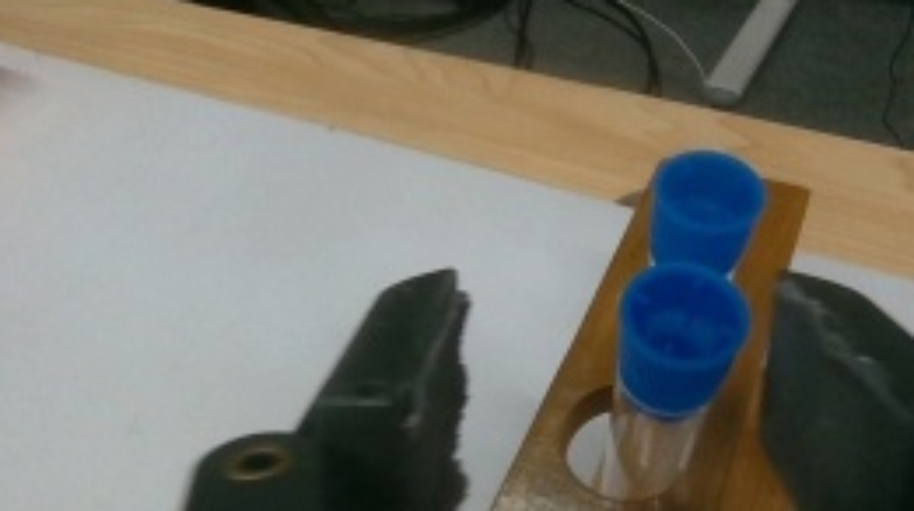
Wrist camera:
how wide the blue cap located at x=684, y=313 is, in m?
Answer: 0.015 m
